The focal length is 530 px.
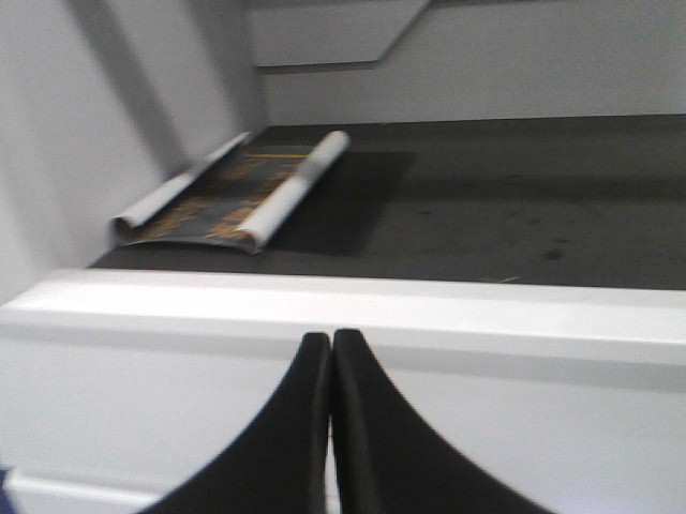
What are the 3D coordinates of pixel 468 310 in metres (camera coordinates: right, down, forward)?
(0.111, 0.060, 0.423)

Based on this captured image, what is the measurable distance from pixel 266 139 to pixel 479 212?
564 mm

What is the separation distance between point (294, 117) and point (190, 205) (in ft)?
1.68

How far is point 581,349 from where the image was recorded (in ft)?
1.29

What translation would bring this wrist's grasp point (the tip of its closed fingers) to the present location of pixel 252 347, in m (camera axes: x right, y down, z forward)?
(-0.068, 0.067, 0.335)

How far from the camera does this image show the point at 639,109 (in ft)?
3.37

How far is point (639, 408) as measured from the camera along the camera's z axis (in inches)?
16.09

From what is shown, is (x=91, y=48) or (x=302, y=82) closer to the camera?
(x=91, y=48)

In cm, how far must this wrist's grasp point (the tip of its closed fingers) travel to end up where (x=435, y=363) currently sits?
32.9

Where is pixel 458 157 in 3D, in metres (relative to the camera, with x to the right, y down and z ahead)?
(0.208, -0.126, 0.859)

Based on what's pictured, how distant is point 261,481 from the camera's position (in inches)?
2.51

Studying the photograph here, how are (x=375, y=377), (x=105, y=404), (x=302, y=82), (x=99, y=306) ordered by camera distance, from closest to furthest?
(x=375, y=377)
(x=99, y=306)
(x=105, y=404)
(x=302, y=82)

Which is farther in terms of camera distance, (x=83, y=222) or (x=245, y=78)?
(x=245, y=78)

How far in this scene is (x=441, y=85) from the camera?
1.08m

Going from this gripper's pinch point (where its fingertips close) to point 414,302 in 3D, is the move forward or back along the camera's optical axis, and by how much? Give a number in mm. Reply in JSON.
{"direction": "forward", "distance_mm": 318}

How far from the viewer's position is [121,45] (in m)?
0.64

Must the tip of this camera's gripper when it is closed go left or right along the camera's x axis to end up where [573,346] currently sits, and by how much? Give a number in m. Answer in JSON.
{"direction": "right", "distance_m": 0.180}

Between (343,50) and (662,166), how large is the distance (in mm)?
609

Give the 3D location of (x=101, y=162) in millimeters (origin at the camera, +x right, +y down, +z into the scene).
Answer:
(-260, -83, 602)

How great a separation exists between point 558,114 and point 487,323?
0.80 metres

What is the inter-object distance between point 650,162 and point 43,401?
2.730ft

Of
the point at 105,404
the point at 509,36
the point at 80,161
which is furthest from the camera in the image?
the point at 509,36

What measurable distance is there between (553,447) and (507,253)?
187 mm

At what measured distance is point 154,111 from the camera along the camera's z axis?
28.15 inches

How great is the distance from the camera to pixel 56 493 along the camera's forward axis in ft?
1.94

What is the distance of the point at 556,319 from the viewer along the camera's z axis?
403mm

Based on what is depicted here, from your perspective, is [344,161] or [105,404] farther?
[344,161]
